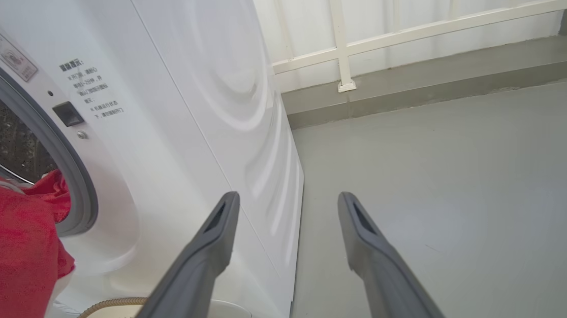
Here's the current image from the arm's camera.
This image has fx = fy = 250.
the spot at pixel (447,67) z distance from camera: 102 cm
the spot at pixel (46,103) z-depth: 23 cm
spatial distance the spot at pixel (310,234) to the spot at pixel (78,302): 54 cm
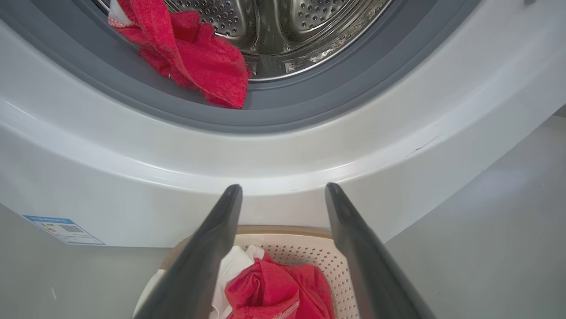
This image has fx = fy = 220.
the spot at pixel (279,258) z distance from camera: 39 cm
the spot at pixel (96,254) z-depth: 39 cm
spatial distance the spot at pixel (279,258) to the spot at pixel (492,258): 55 cm
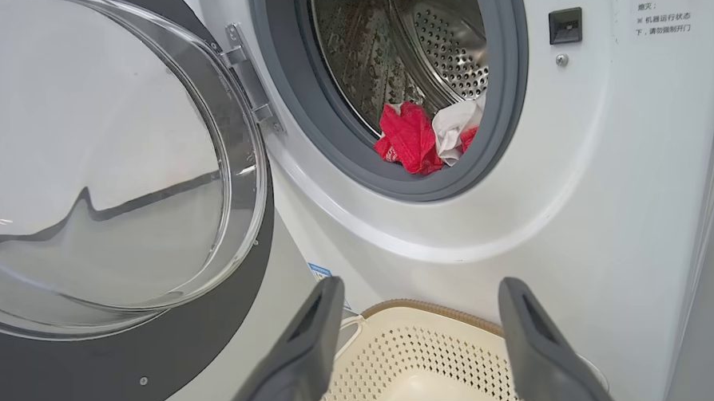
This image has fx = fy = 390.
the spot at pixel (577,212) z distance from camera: 32 cm
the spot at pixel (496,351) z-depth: 47 cm
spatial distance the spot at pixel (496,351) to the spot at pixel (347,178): 31 cm
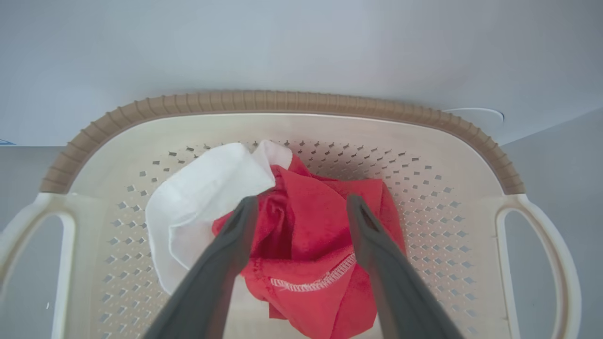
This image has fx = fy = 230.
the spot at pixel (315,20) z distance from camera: 13 cm
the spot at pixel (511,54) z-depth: 17 cm
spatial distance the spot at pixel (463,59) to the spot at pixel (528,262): 38 cm
